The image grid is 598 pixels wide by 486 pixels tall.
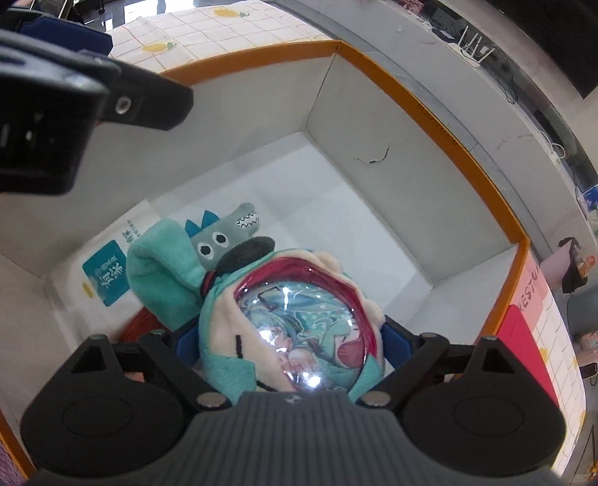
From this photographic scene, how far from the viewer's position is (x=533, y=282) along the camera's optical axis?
29.0cm

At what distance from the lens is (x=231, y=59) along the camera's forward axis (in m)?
0.132

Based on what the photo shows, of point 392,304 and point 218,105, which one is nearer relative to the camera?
point 218,105

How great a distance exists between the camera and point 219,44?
302 millimetres

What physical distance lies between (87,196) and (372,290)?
22.2 centimetres

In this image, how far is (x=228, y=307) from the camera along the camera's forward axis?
0.371 ft

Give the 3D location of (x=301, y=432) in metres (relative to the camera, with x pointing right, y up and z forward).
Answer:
(0.001, -0.040, 0.052)

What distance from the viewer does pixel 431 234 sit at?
0.213 m

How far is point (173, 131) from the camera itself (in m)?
0.155

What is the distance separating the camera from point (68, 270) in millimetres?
150

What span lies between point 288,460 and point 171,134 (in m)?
0.181

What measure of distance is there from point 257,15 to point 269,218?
1.396 ft

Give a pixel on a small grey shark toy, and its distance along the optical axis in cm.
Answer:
(224,234), 16.8 cm

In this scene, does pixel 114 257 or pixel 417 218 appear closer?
pixel 114 257

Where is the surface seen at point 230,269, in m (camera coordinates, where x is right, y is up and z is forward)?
(-0.030, -0.008, 0.126)

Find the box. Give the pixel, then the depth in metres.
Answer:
[401,97], 0.166 metres

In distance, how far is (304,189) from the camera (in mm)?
238

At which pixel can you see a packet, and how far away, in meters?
[107,277], 0.156 meters

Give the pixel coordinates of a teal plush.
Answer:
(295, 322)

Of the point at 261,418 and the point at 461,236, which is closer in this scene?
the point at 261,418

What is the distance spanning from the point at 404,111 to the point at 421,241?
0.111 m
